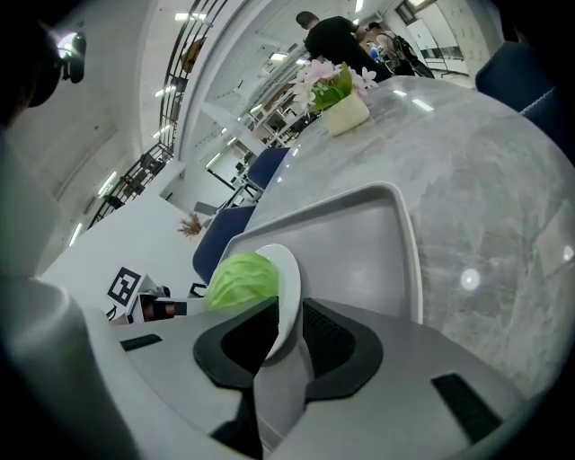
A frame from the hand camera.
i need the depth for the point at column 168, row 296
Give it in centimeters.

17.9 centimeters.

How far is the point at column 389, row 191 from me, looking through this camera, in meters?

0.105 meters.

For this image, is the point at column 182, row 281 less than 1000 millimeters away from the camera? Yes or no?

No.

